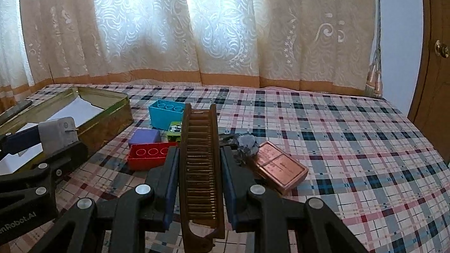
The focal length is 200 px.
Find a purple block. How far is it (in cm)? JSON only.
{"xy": [146, 137], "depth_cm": 26.9}
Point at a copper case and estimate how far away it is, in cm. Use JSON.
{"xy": [280, 166], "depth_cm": 20.1}
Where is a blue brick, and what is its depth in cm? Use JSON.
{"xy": [165, 117], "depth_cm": 30.3}
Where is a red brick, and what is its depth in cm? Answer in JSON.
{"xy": [150, 155], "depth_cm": 23.1}
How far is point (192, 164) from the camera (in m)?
0.107
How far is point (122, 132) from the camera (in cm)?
31.6
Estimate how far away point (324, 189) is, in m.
0.175
